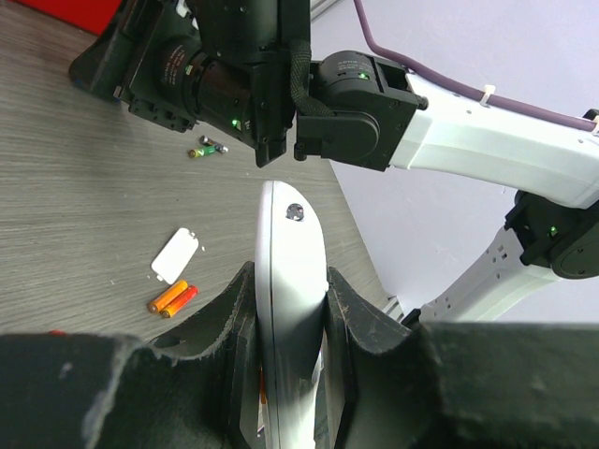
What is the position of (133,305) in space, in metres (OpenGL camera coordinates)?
(-0.135, -0.064, -0.296)

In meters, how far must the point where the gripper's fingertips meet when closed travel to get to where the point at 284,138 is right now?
0.149

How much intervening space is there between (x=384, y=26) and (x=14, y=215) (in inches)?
32.85

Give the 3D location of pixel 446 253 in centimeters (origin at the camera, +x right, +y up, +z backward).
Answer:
(32.1, -5.8, -80.2)

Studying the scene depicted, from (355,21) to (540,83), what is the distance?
0.427 metres

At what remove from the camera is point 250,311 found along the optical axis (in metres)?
0.097

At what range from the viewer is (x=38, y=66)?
0.309m

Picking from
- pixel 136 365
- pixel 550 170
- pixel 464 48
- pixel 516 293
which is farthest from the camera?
pixel 464 48

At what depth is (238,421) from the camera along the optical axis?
7.5 cm

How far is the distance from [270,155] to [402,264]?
0.643m

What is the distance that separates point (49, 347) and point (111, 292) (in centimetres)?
28.4

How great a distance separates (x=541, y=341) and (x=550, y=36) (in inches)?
34.85

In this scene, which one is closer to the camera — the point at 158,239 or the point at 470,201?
the point at 158,239

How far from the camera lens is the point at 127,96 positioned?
0.939 ft

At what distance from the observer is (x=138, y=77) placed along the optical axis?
278 mm

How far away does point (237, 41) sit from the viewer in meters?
0.218

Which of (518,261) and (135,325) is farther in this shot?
(518,261)

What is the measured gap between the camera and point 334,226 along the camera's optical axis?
0.734 m

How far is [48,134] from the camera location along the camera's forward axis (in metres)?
0.292

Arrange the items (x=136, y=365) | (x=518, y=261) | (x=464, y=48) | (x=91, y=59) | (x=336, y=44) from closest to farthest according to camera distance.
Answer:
(x=136, y=365) → (x=91, y=59) → (x=518, y=261) → (x=464, y=48) → (x=336, y=44)

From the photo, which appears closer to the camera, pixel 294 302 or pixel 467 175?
pixel 294 302

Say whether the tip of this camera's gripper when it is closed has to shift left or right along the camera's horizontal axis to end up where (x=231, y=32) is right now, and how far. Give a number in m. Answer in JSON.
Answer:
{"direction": "left", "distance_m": 0.037}

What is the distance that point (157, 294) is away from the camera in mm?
320

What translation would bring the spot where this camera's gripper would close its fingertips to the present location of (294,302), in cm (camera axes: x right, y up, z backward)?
(0.2, -0.2, 5.3)

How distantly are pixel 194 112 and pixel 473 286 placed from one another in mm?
354

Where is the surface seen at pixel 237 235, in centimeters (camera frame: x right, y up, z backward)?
(-7.7, -1.1, -45.0)

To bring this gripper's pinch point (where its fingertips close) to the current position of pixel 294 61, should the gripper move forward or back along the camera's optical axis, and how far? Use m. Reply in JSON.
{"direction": "forward", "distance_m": 0.076}
